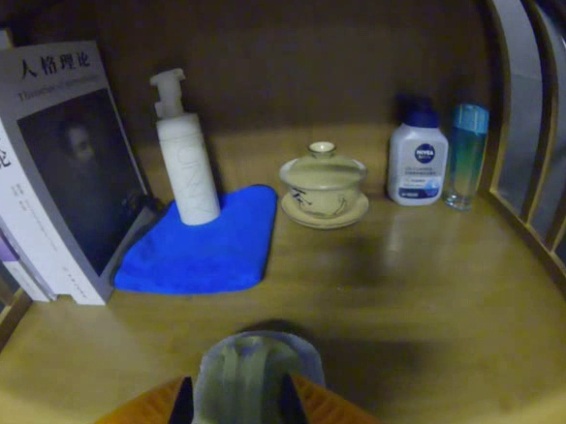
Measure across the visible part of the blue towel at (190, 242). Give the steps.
True size ~ 12.9 cm
Edges: (130, 249), (270, 235)
Size in the image = sqrt((270 - 130)**2 + (249 - 235)**2) = 141 px
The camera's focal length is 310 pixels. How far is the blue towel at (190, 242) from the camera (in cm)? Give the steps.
Depth = focal length * true size / size in the image = 310 * 12.9 / 141 = 28.4 cm
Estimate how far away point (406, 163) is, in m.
0.270
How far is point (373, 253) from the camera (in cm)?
25.9
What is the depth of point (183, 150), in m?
0.278
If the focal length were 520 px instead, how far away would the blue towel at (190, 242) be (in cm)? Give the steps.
Depth = focal length * true size / size in the image = 520 * 12.9 / 141 = 47.6 cm
